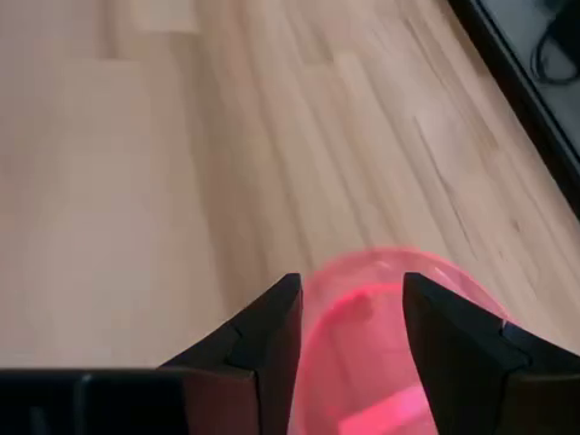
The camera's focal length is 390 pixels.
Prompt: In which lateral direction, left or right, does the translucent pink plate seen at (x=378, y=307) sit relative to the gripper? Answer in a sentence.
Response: The translucent pink plate seen at (x=378, y=307) lies to the gripper's right.

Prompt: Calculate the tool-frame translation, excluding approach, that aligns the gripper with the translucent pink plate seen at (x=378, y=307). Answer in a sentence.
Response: The alignment correction needed for the translucent pink plate seen at (x=378, y=307) in the gripper's own frame is 22 millimeters right and 69 millimeters down.

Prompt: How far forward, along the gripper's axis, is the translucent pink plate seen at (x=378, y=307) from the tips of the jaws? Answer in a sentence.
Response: For the fingertips to be even with the translucent pink plate seen at (x=378, y=307), the arm must advance 96 millimeters.

